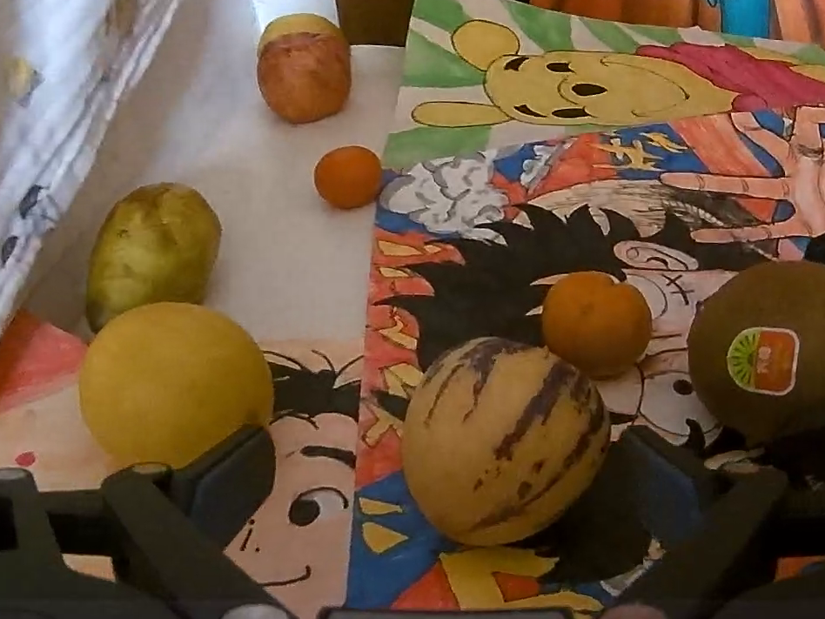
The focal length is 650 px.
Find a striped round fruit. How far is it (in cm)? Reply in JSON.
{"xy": [505, 437], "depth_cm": 13.9}
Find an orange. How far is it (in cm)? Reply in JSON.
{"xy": [596, 319], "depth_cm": 19.8}
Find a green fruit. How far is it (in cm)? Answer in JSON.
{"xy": [157, 245], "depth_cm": 22.7}
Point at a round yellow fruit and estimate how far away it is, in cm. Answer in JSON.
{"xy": [171, 379], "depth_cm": 16.1}
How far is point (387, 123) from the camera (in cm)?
40.6
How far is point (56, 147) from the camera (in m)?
0.207
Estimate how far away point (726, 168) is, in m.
0.297
